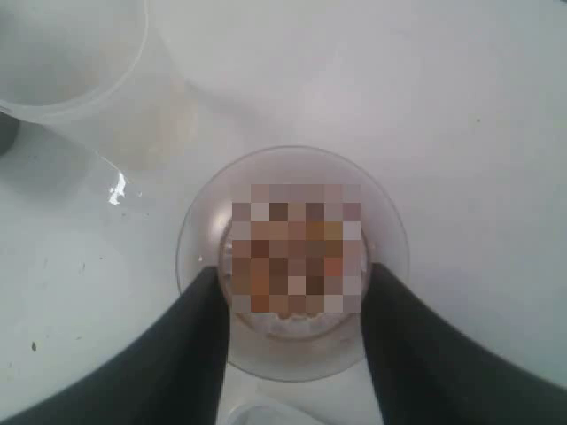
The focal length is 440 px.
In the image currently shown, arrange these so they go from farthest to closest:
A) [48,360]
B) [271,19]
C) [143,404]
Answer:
1. [271,19]
2. [48,360]
3. [143,404]

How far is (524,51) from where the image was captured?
1.225ft

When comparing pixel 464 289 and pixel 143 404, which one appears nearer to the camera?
pixel 143 404

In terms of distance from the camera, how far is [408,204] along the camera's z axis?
1.133 feet

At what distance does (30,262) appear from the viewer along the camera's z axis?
33.9 centimetres

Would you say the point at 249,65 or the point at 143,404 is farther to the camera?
the point at 249,65

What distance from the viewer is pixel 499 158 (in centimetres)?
35.2

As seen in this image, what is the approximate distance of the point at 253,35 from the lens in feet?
1.254

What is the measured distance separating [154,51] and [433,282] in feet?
0.824

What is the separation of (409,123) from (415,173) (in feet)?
0.140

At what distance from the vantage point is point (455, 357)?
0.239 ft

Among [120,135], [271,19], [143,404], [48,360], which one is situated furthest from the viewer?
[271,19]

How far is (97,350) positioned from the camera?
0.323 meters

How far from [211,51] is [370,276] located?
31.8 cm

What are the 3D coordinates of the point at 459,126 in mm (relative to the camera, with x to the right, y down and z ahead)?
(144, -54, 360)

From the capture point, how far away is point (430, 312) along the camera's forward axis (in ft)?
0.291

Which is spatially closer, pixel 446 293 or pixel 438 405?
pixel 438 405

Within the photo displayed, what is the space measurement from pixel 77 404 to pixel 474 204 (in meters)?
0.335

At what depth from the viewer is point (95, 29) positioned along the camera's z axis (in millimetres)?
252

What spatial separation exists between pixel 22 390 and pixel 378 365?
12.53 inches

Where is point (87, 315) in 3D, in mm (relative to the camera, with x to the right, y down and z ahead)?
(-146, 92, 329)

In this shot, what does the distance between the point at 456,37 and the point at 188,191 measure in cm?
26.3

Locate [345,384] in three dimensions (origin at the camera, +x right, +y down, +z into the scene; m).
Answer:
(0.045, 0.139, 0.316)
